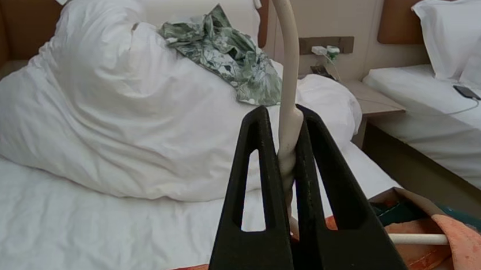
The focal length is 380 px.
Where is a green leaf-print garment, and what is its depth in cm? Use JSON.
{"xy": [224, 52], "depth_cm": 96.9}
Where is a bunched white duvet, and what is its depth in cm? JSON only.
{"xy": [109, 113], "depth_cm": 90.7}
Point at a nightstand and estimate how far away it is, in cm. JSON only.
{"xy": [374, 105], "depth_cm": 175.7}
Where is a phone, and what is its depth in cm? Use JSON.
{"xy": [466, 91], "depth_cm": 170.0}
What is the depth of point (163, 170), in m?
0.90
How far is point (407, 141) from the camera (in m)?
1.75
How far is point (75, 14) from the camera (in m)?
1.02
